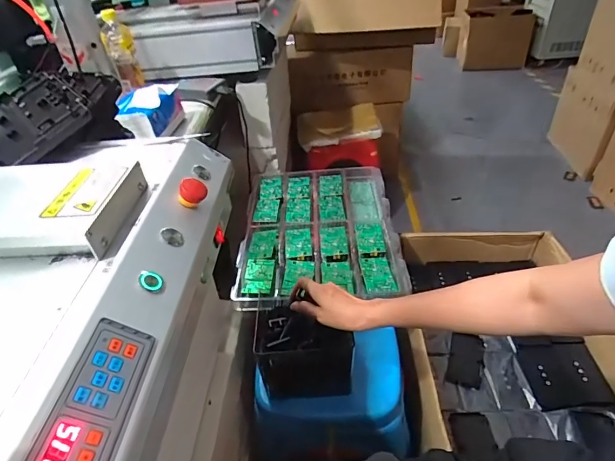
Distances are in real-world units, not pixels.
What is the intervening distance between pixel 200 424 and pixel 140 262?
33.8cm

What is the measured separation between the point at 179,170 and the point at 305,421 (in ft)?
1.568

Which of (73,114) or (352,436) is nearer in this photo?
(73,114)

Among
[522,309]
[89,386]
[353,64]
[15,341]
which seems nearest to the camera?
[89,386]

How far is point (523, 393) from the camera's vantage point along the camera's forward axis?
0.841 meters

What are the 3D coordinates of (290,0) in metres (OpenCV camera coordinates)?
(-0.052, -0.704, 1.221)

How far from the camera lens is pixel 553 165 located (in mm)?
1837

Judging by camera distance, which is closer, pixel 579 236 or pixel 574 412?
pixel 574 412

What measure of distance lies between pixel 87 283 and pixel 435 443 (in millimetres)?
685

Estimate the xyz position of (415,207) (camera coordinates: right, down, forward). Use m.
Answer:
(0.496, -0.108, 1.826)

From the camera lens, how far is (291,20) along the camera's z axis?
130.1cm

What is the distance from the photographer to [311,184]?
1094 millimetres

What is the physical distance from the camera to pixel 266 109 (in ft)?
3.538

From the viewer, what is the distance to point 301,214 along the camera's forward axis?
0.996m

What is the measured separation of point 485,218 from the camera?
1.904 metres

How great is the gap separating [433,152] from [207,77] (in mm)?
1232

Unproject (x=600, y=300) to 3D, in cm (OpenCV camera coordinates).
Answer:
(28.0, 6.7, 38.1)

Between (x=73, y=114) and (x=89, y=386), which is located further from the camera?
(x=73, y=114)

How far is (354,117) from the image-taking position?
150.5 cm

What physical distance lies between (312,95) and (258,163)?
0.488 meters

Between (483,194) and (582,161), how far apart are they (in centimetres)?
43.8

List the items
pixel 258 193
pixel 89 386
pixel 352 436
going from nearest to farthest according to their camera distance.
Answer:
pixel 89 386 < pixel 352 436 < pixel 258 193

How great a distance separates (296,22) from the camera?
1327 millimetres
